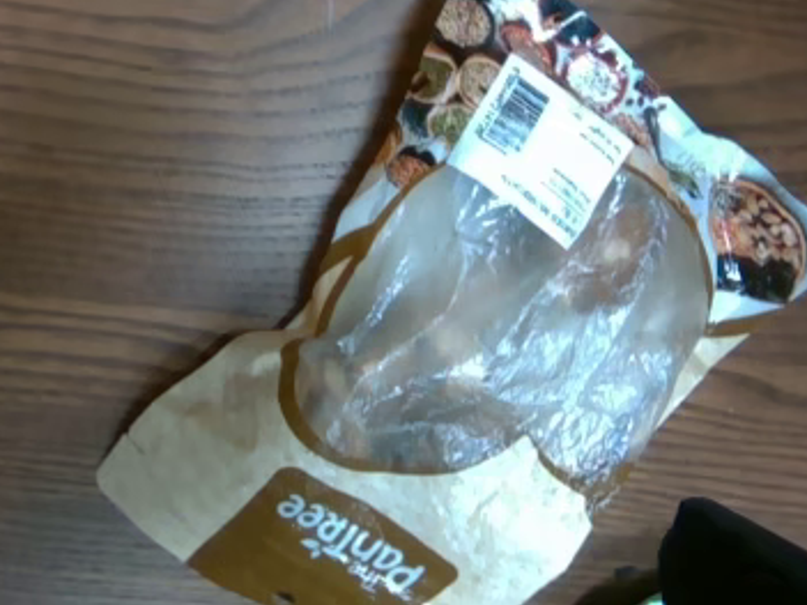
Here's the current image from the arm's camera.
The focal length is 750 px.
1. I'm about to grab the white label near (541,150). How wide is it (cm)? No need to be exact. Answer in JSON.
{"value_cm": 4}
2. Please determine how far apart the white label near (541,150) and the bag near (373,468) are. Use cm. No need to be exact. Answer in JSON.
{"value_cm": 11}
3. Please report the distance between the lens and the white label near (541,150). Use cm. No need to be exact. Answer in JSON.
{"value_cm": 22}
